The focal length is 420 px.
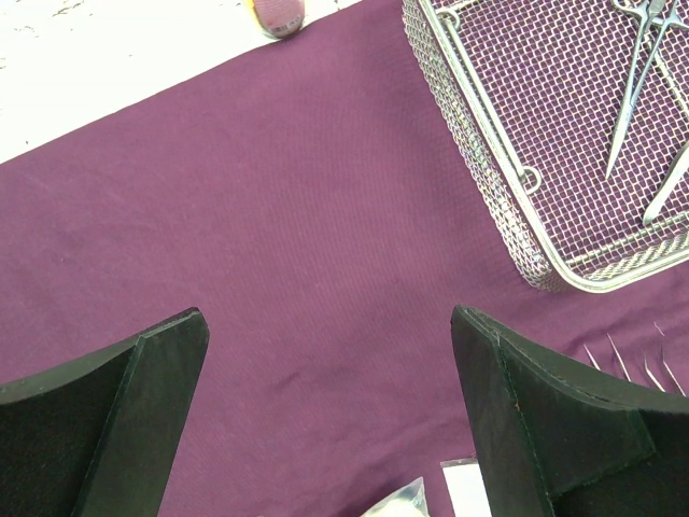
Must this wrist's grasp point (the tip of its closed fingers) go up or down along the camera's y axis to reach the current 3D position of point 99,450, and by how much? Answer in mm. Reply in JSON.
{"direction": "down", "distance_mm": 19}

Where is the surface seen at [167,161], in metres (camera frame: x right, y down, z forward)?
(-0.135, -0.077, 0.313)

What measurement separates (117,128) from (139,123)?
0.056 feet

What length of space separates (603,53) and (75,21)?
408 millimetres

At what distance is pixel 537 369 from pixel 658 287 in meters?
0.26

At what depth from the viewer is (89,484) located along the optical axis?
0.08 metres

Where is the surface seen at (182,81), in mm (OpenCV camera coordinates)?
(-127, -140, 321)

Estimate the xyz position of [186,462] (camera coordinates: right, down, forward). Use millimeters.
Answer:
(-110, 135, 285)

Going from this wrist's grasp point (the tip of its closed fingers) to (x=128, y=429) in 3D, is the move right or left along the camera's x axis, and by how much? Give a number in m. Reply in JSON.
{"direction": "left", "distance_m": 0.043}

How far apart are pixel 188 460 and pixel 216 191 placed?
189 millimetres

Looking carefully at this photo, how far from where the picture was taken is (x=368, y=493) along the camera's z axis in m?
0.28

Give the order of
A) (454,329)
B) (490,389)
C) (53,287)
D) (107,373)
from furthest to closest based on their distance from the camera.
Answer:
(53,287) > (454,329) > (490,389) > (107,373)

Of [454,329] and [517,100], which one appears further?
[517,100]

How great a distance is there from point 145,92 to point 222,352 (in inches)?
8.15

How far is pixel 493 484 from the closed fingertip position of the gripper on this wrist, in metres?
0.07

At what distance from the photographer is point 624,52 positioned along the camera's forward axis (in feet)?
1.02

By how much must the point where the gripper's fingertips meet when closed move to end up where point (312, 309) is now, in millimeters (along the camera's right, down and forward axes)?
(-18, 13, 146)

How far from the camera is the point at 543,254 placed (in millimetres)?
235

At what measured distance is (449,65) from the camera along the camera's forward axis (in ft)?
0.81

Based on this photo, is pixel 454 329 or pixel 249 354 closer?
pixel 454 329

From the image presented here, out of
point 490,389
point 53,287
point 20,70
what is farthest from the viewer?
point 20,70

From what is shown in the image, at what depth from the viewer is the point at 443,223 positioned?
299 millimetres

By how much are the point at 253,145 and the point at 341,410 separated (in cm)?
20.0

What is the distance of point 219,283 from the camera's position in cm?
30.0

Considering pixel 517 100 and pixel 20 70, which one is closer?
pixel 517 100

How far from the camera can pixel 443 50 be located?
25.0cm

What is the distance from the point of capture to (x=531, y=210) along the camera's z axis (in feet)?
0.76
